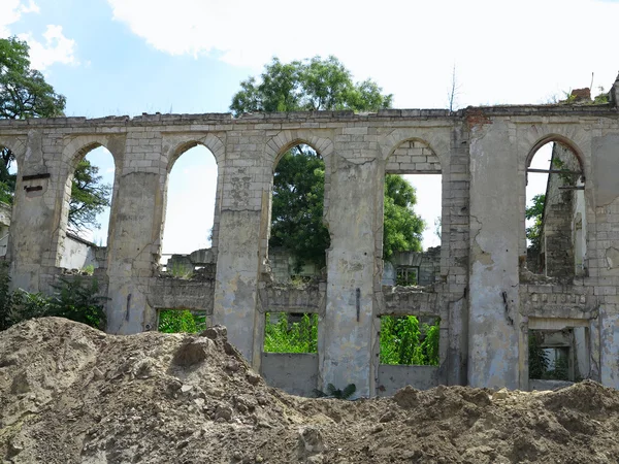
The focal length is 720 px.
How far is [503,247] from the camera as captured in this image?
14609 millimetres

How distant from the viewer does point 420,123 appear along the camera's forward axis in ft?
51.6

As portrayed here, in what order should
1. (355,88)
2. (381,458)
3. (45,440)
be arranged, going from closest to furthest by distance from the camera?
(381,458) → (45,440) → (355,88)

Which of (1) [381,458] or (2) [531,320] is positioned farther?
(2) [531,320]

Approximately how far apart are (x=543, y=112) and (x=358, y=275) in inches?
207

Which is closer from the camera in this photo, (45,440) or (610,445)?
(610,445)

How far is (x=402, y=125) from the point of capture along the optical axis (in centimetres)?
1579

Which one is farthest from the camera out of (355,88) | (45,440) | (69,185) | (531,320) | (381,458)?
(355,88)

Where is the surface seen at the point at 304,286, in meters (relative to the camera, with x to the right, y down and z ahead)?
(-0.10, 1.17, 15.50)

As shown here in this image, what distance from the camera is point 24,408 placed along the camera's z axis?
339 inches

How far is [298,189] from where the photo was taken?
26484 mm

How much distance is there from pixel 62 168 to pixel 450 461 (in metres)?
13.4

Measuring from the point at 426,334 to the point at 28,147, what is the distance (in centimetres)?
1177

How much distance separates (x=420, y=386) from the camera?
1457 cm

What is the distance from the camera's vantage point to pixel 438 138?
15672mm

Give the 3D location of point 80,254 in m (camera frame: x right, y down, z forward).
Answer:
(-7.71, 0.75, 24.16)

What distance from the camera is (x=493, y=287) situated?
14.4 m

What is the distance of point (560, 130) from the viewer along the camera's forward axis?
1530cm

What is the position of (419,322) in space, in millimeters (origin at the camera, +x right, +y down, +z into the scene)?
(3223, 2648, 21000)

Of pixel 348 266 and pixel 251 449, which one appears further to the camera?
pixel 348 266

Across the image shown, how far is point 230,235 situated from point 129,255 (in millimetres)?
2380

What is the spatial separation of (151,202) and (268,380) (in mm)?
4842

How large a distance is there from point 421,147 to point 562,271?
5496 mm
